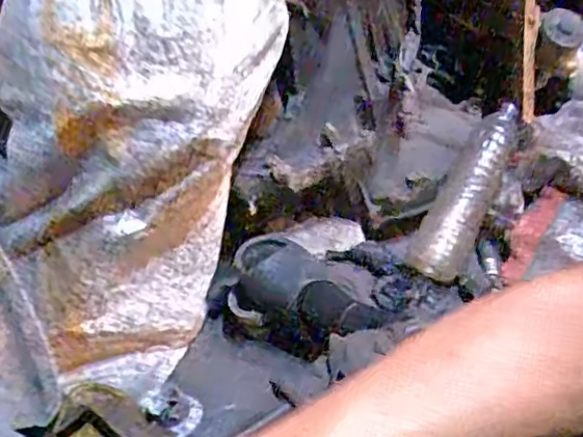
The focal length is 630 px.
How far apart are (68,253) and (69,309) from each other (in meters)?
0.074

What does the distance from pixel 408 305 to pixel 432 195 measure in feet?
0.605

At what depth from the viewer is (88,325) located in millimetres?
871

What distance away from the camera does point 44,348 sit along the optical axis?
890mm

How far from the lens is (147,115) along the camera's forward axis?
70.8 cm

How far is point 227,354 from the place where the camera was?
3.357 feet

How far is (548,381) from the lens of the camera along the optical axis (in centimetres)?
24.1

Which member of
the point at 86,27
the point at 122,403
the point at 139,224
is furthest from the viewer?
the point at 122,403

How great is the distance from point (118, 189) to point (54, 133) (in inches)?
3.34

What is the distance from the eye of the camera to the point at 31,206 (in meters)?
0.836

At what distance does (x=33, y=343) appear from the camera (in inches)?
35.12

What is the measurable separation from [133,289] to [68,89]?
298 mm

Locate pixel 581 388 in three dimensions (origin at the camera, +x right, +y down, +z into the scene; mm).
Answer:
(121, 72, 244)

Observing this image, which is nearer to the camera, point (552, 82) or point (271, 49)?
point (271, 49)

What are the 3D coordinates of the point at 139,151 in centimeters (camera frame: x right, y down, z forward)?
(-15.6, -7.1, 73.0)

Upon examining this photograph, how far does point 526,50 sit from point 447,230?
0.326 meters

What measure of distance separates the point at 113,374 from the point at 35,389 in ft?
0.321

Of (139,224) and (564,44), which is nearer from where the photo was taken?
(139,224)

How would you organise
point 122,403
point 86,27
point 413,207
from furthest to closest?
point 413,207 > point 122,403 > point 86,27

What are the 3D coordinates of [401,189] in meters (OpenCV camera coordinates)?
(0.178, -0.047, 0.994)

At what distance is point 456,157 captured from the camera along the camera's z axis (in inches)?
38.33

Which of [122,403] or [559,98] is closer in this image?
[122,403]

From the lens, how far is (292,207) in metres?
0.999
